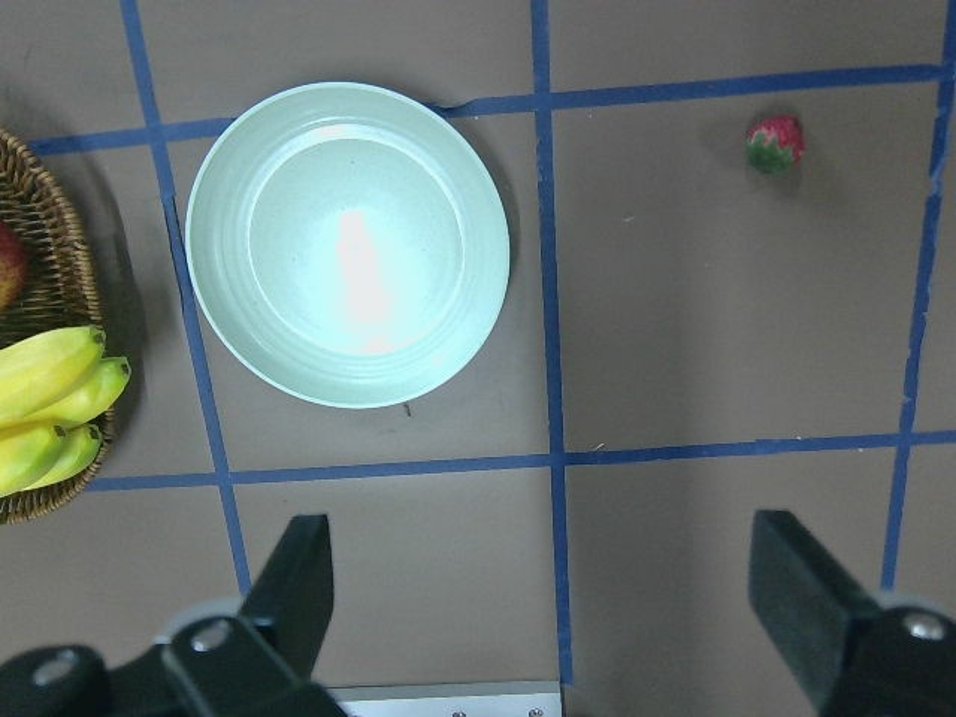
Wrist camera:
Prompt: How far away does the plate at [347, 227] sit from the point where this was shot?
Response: I'd say 43.7 centimeters.

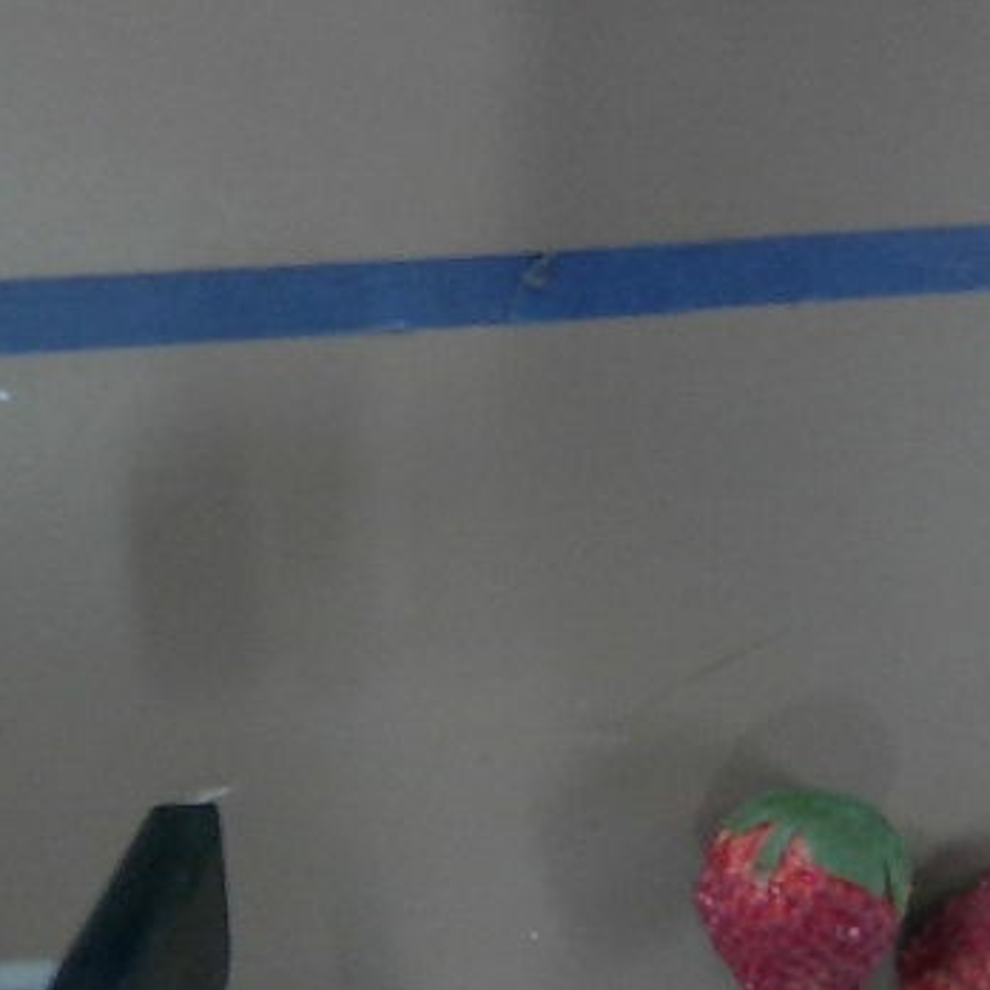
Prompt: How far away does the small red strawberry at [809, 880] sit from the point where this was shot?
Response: I'd say 19.6 centimeters.

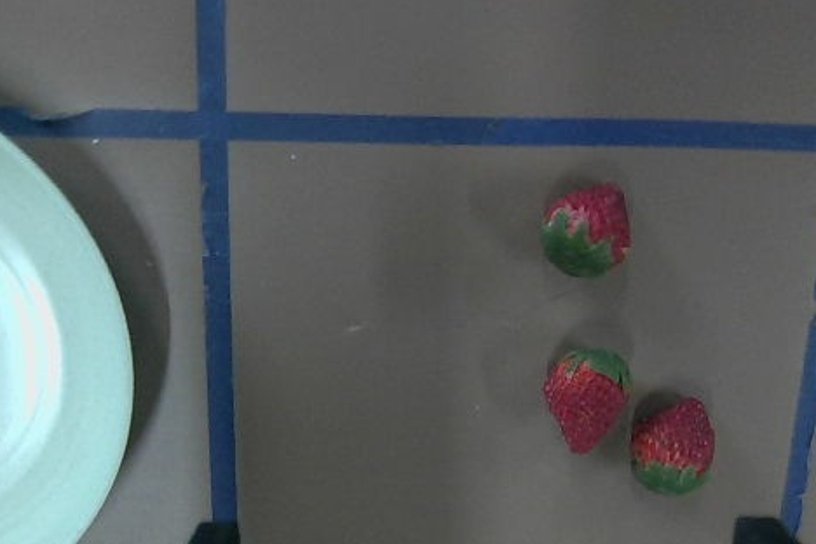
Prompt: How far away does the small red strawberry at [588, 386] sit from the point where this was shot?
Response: I'd say 29.8 centimeters.

